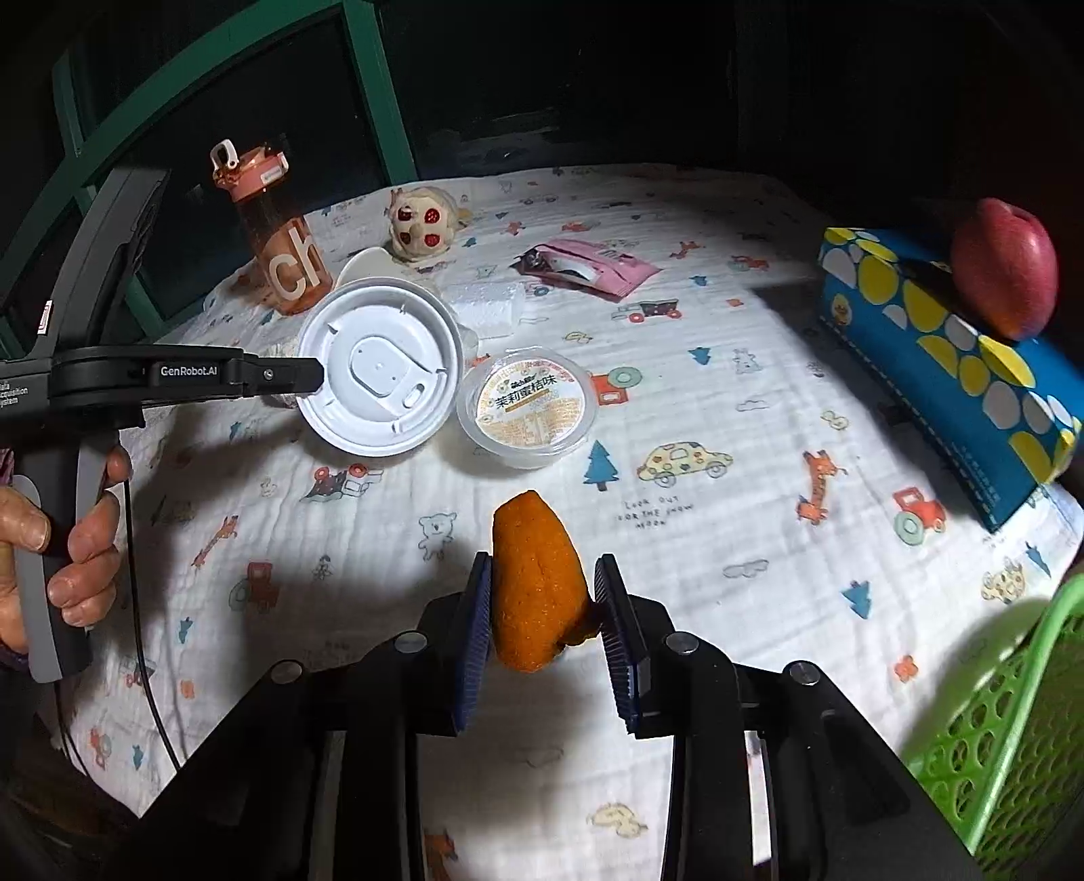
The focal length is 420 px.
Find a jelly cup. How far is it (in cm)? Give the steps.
Pixel: (527, 408)
Edges: (475, 443), (581, 368)
Size in pixels = sqrt((581 - 475)**2 + (443 - 368)**2) = 130 px
Actual size ~ 6.7 cm
Depth = focal length * actual size / size in pixels = 420 * 6.7 / 130 = 21.6 cm
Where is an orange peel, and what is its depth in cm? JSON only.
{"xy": [534, 577], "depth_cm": 11.6}
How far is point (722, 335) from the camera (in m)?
0.270
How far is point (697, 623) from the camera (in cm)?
15.5
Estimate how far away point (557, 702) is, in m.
0.143
